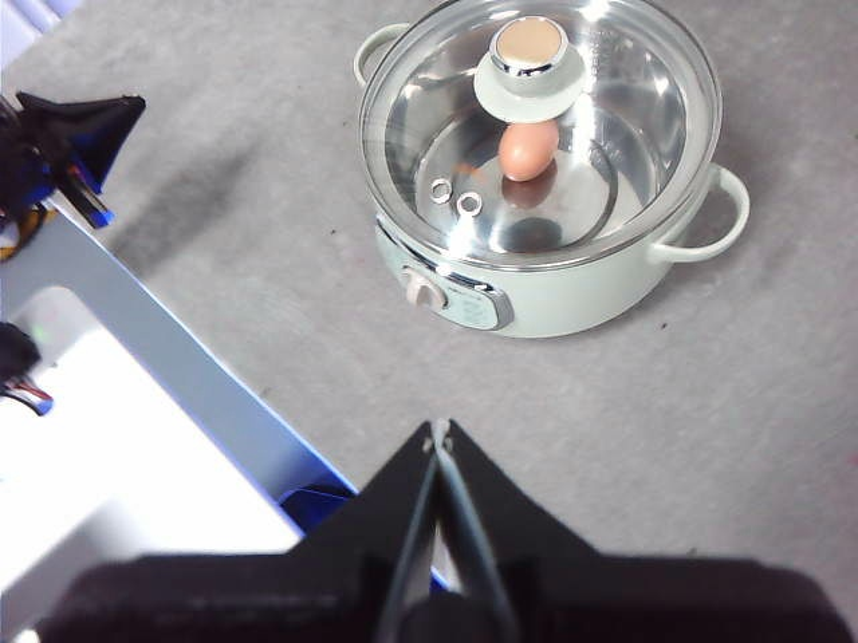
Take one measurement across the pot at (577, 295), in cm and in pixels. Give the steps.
True size ≈ 22.5 cm
Edge pixels: (369, 193), (720, 130)
Size in pixels = √((720 - 369)² + (193 - 130)²) = 357 px
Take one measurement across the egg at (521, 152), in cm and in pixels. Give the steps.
True size ≈ 4.5 cm
Edge pixels: (498, 154), (556, 149)
Size in pixels = √((556 - 498)² + (154 - 149)²) = 58 px
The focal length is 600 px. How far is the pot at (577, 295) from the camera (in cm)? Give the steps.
Distance = focal length · true size / size in pixels = 600 · 22.5 / 357 = 37.8 cm
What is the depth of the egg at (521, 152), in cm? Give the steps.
Distance = focal length · true size / size in pixels = 600 · 4.5 / 58 = 46.6 cm
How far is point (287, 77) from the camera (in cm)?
63.4
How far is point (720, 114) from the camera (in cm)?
37.9
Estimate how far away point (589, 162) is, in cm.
50.3
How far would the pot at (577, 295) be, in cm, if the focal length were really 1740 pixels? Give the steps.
Distance = focal length · true size / size in pixels = 1740 · 22.5 / 357 = 109.7 cm
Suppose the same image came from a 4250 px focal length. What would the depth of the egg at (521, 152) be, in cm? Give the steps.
Distance = focal length · true size / size in pixels = 4250 · 4.5 / 58 = 329.7 cm
